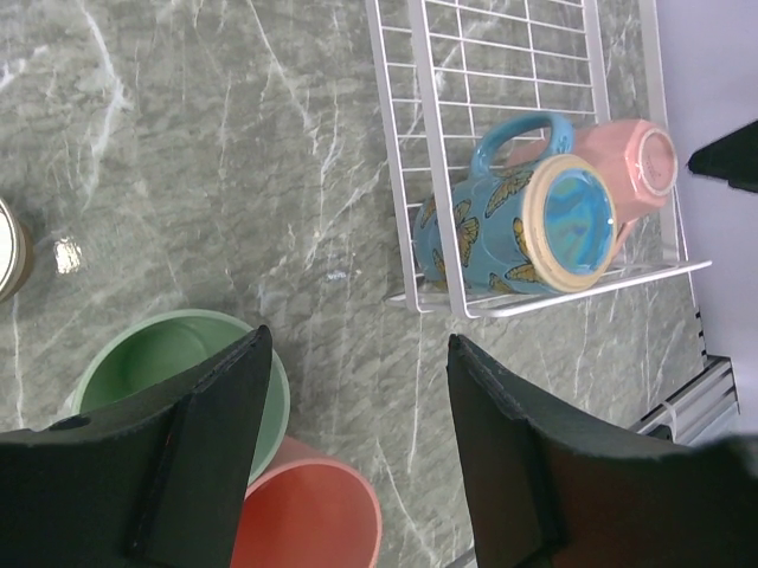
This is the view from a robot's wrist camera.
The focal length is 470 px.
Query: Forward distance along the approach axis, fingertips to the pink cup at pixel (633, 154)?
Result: About 186 mm along the axis.
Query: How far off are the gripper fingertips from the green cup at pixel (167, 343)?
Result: I estimate 208 mm.
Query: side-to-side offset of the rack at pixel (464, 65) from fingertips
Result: That's 84 mm right.
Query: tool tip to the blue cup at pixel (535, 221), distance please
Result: It's 151 mm.
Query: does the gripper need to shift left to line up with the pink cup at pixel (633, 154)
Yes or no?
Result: no
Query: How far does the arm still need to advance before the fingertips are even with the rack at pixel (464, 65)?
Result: 359 mm more.
